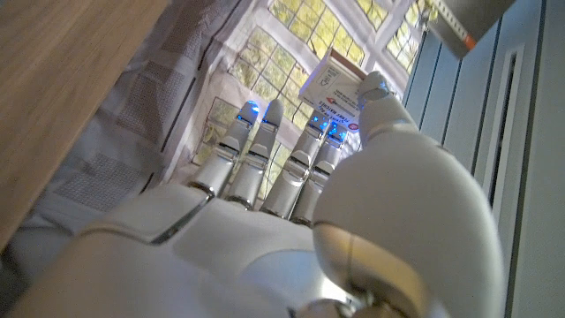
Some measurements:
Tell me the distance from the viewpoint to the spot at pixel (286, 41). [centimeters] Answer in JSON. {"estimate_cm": 56.0}
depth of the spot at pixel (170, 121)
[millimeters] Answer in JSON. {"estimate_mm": 467}
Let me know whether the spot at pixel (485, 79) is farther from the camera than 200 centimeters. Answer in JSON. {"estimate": false}
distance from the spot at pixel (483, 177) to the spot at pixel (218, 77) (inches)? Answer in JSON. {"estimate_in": 52.9}
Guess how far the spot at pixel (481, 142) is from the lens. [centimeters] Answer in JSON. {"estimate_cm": 109.8}
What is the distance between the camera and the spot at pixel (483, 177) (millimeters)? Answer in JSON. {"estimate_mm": 1027}
